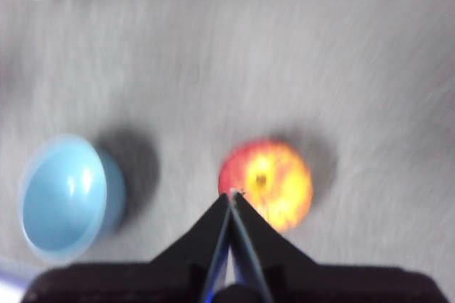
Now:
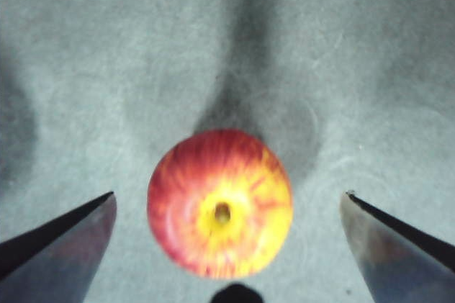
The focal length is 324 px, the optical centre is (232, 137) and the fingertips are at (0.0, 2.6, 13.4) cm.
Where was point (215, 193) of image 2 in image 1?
[254, 165]
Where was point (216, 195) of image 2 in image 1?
[255, 166]
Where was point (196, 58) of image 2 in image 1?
[253, 117]
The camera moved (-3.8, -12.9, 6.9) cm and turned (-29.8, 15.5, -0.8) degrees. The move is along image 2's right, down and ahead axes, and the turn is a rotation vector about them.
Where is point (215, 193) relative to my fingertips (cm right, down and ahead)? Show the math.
Same point in image 1: (254, 165)
Lens distortion: small
With the camera's turn undone = (254, 165) rotated by (29.8, -15.5, 0.8) degrees = (162, -16)
Disparity in y = -16 - 193 = -209 px
Pixels from centre = -16 - 137 = -153 px
Depth = (focal length · move down - pixels from centre · move ahead) / disparity = (324 · (-12.9) - (-153) · 6.9) / (-209) = (-4179.6 - (-1055.7)) / (-209) = -3123.9 / (-209) = 14.9 cm
Right of the camera = (x - centre x) · depth / focal length = (215 - 232) · 14.9 / 324 = -0.8 cm
Down from the camera = (y - centre y) · depth / focal length = (193 - 137) · 14.9 / 324 = 2.6 cm
From the fingertips = (right, down, depth) - fingertips = (-0.8, 2.6, 14.9) - (0.0, 2.6, 13.4) = (-0.8, 0.0, 1.5) cm
Is that point where the fingertips would close? maybe
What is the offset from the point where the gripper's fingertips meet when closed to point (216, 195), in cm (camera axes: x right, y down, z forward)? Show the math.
Same point in image 1: (255, 166)
Lens distortion: small
With the camera's turn undone = (255, 166) rotated by (29.8, -15.5, 0.8) degrees = (163, -15)
Disparity in y = -15 - 195 = -210 px
Pixels from centre = -15 - 137 = -152 px
Depth = (focal length · move down - pixels from centre · move ahead) / disparity = (324 · (-12.9) - (-152) · 6.9) / (-210) = (-4179.6 - (-1048.8)) / (-210) = -3130.8 / (-210) = 14.9 cm
Right of the camera = (x - centre x) · depth / focal length = (216 - 232) · 14.9 / 324 = -0.7 cm
Down from the camera = (y - centre y) · depth / focal length = (195 - 137) · 14.9 / 324 = 2.7 cm
From the fingertips = (right, down, depth) - fingertips = (-0.7, 2.7, 14.9) - (0.0, 2.6, 13.4) = (-0.7, 0.1, 1.5) cm
Is that point where the fingertips would close? maybe
